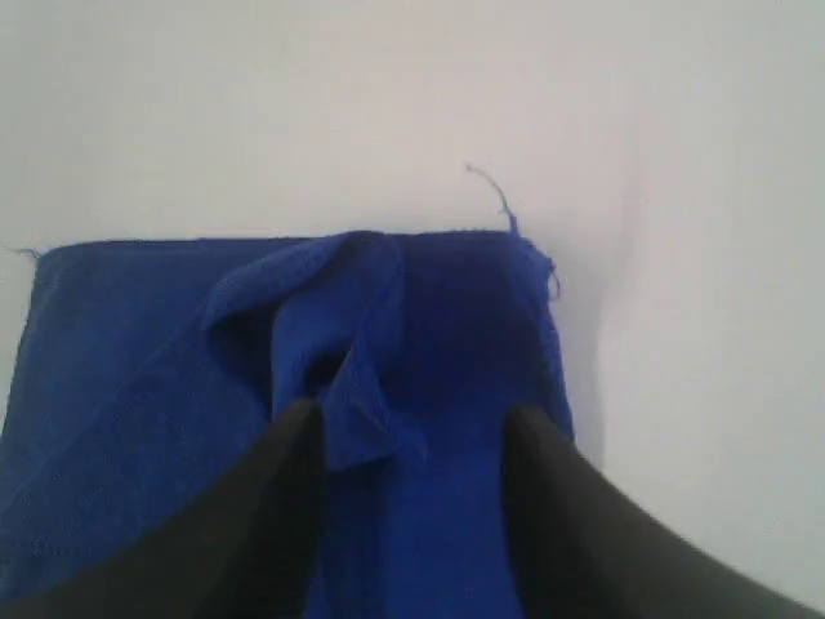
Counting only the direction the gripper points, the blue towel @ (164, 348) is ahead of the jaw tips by 140 mm.
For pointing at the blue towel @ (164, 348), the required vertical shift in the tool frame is down.
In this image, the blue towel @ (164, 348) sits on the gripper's left.
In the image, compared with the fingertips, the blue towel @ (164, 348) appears higher.
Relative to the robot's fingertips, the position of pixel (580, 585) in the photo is lower.
